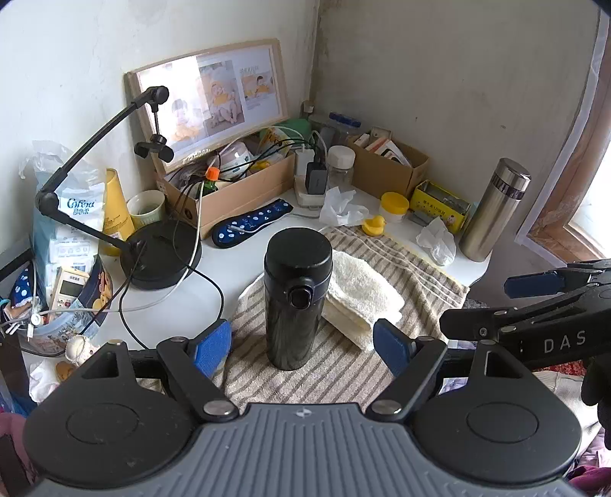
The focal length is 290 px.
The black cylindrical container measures 55 mm across.
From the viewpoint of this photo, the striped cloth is 374 mm away.
